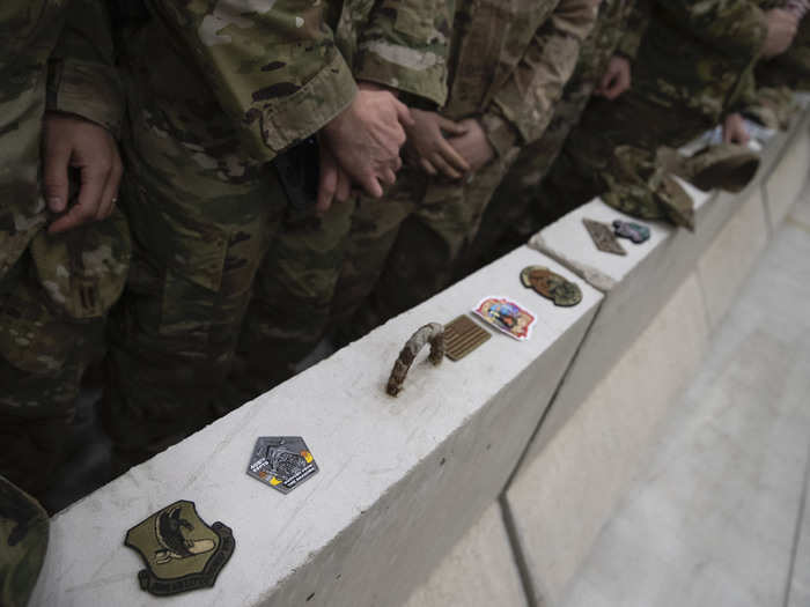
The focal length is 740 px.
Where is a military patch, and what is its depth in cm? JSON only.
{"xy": [179, 549], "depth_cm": 70.5}
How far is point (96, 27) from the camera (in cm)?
95.3
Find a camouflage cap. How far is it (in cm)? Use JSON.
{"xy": [713, 167], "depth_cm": 152.4}
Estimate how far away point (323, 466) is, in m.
0.806
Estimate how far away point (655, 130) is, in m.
1.995
